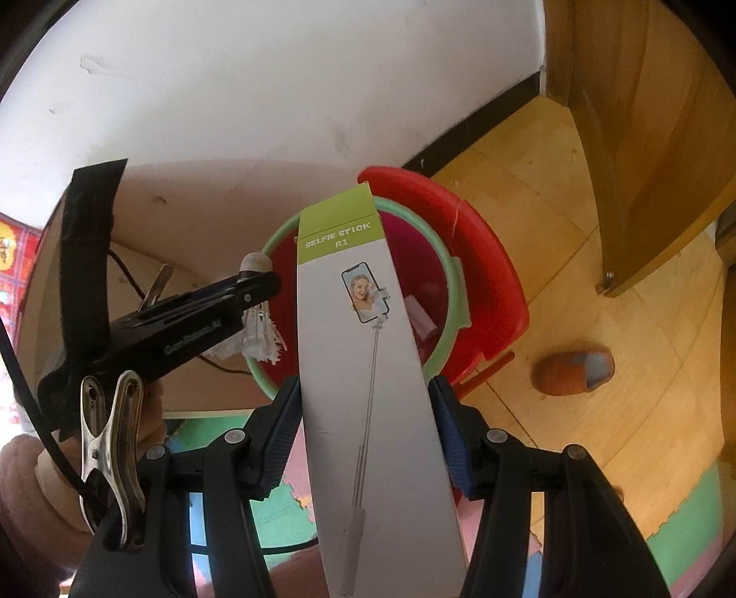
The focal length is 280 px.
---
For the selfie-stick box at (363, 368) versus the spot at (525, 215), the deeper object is the spot at (525, 215).
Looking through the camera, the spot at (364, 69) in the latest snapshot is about 42.0 centimeters away.
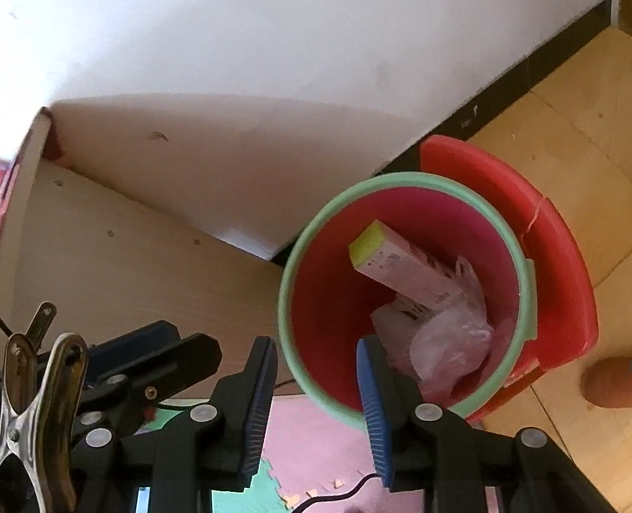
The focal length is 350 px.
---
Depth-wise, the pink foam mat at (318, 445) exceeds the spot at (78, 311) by 45.2 centimeters.
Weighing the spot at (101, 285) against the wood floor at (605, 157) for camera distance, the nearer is the spot at (101, 285).
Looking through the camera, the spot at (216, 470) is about 6.5 centimeters away.
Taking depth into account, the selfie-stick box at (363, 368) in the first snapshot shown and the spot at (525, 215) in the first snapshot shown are 75.6 centimeters apart.
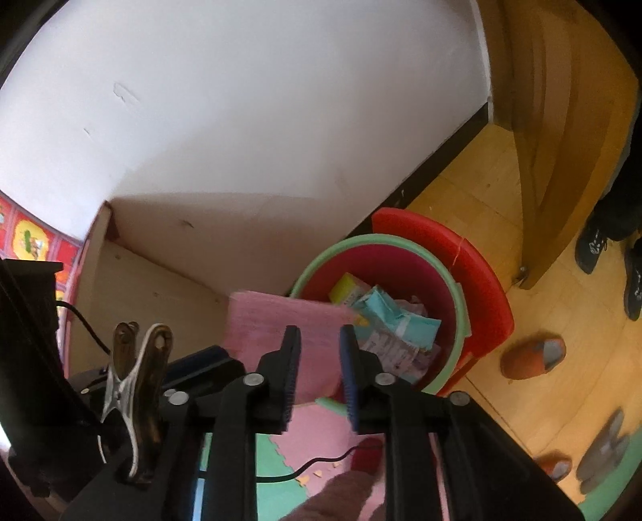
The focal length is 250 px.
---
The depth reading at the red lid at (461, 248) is 27.7 centimeters.
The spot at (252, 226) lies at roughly 57.7 centimeters from the camera.
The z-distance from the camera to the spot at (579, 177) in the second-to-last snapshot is 61.7 centimeters.
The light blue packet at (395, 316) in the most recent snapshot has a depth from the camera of 30.2 centimeters.
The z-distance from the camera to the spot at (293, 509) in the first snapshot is 72.2 centimeters.
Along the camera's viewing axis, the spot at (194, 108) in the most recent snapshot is 32.5 centimeters out.
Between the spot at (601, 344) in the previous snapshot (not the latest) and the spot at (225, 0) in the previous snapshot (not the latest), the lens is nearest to the spot at (225, 0) in the previous snapshot (not the latest).
